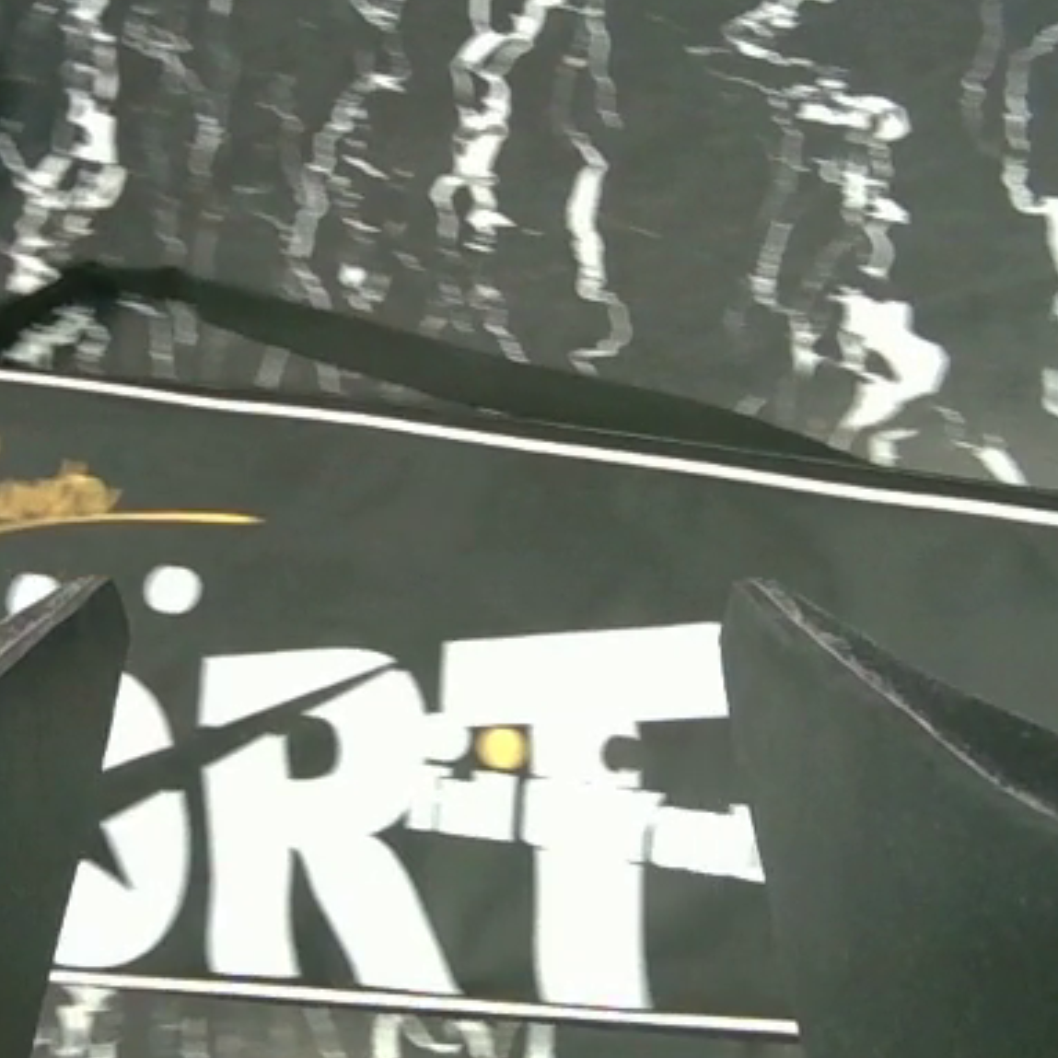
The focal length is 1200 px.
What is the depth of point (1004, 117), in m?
0.35
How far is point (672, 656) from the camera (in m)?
0.33
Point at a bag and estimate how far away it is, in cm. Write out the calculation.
Pixel: (418, 578)
Endpoints: (580, 1018), (707, 412)
Apparent size = √((707 - 580)² + (1018 - 412)²) = 619 px
True size ≈ 18.1 cm
Distance = focal length · true size / apparent size = 1200 · 18.1 / 619 = 35.1 cm
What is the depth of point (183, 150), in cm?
51.0
